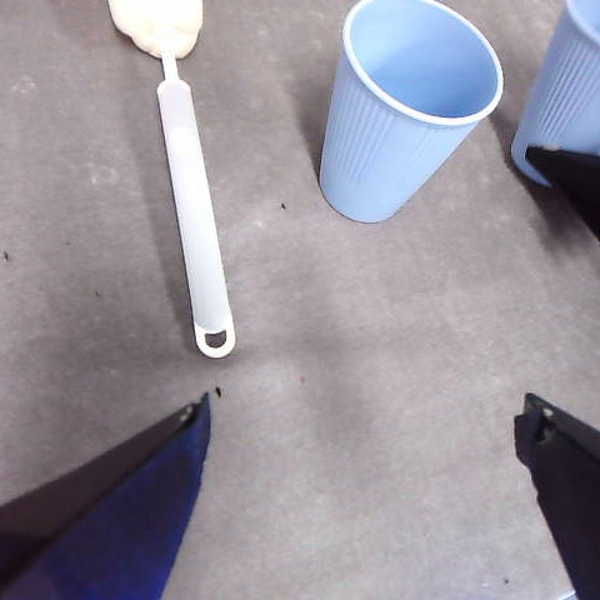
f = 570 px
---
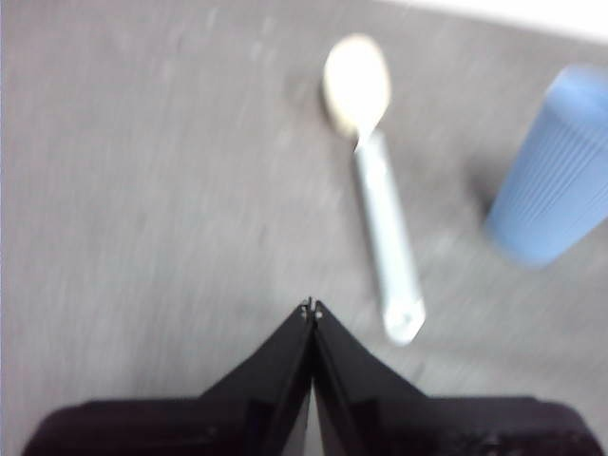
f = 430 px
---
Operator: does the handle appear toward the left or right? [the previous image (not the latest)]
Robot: left
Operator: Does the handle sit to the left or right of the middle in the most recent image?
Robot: right
